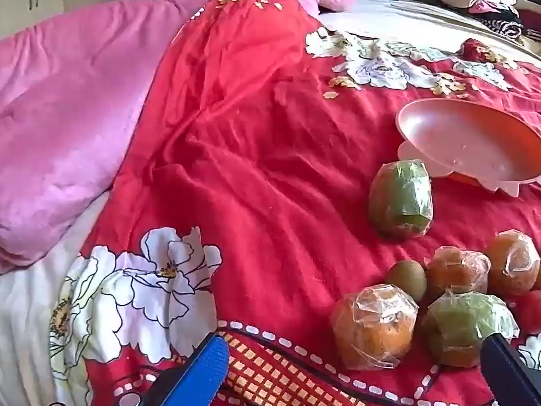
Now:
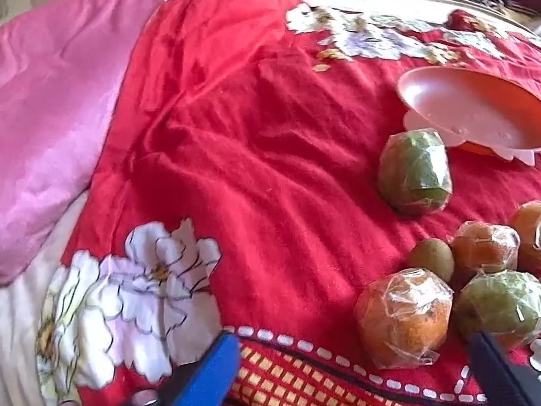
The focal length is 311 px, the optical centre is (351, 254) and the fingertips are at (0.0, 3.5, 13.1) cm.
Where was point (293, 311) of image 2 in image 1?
[278, 313]
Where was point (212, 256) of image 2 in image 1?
[215, 260]
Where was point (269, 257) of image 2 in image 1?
[264, 266]
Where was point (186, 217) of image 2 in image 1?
[196, 225]
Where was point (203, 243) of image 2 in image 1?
[208, 248]
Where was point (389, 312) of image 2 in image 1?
[355, 319]
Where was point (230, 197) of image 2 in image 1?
[236, 211]
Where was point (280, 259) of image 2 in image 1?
[272, 269]
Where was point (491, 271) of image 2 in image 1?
[458, 292]
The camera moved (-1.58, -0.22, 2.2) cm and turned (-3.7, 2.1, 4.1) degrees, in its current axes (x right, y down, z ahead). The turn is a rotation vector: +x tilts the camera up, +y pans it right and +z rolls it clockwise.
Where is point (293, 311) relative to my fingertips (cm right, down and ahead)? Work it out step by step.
Same point in image 1: (278, 313)
Lens distortion: small
With the camera's turn undone = (278, 313) rotated by (3.7, -2.1, -4.1) degrees = (270, 298)
Shift in x = 270 - 293 = -23 px
Pixels from centre = 270 - 351 = -81 px
Depth = (focal length × move right - pixels from centre × move ahead) / shift = (311 × (-1.58) - (-81) × 2.2) / (-23) = (-491.38 - (-178.2)) / (-23) = -313.18 / (-23) = 13.6 cm
Right of the camera = (x - centre x) × depth / focal length = (293 - 351) × 13.6 / 311 = -2.5 cm
Down from the camera = (y - centre y) × depth / focal length = (311 - 254) × 13.6 / 311 = 2.5 cm
Offset = (right, down, depth) - fingertips = (-2.5, 2.5, 13.6) - (0.0, 3.5, 13.1) = (-2.5, -1.0, 0.5) cm
Between the fingers? maybe
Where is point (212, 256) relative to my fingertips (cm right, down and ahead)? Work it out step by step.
Same point in image 1: (215, 260)
Lens distortion: small
With the camera's turn undone = (215, 260) rotated by (3.7, -2.1, -4.1) degrees = (201, 250)
Shift in x = 201 - 212 = -11 px
Pixels from centre = 201 - 351 = -150 px
Depth = (focal length × move right - pixels from centre × move ahead) / shift = (311 × (-1.58) - (-150) × 2.2) / (-11) = (-491.38 - (-330)) / (-11) = -161.38 / (-11) = 14.7 cm
Right of the camera ≈ -7.0 cm
Down from the camera ≈ 0.1 cm
Offset = (right, down, depth) - fingertips = (-7.0, 0.1, 14.7) - (0.0, 3.5, 13.1) = (-7.0, -3.4, 1.6) cm
Between the fingers? no
